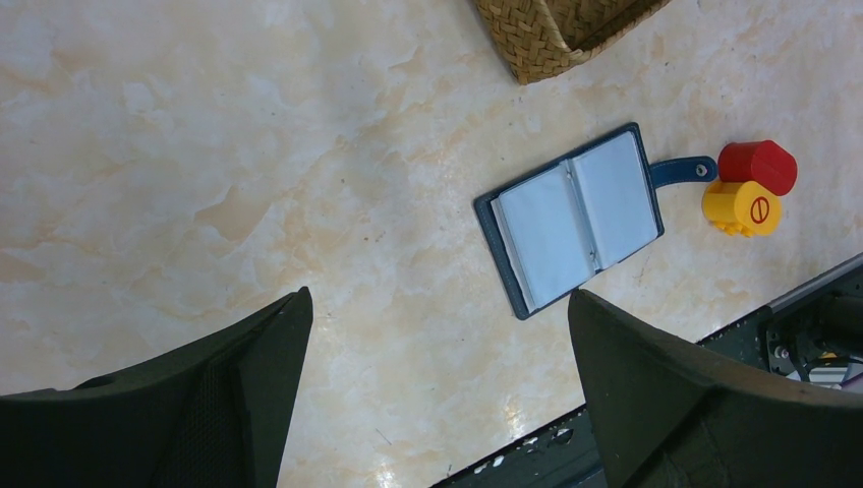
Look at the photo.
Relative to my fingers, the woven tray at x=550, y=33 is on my right.
